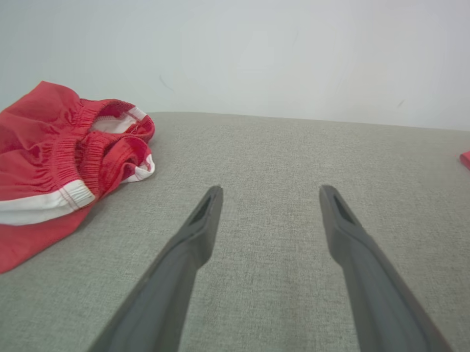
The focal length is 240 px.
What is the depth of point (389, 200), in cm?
24.0
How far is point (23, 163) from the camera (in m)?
0.188
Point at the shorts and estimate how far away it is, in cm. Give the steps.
Pixel: (47, 161)
Endpoints: (9, 106), (87, 214)
Apparent span = sqrt((87 - 9)^2 + (214 - 106)^2) = 133 px
Physical span: about 12.0 cm
Depth = focal length * physical span / apparent span = 240 * 12.0 / 133 = 21.7 cm
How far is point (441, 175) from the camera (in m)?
0.278
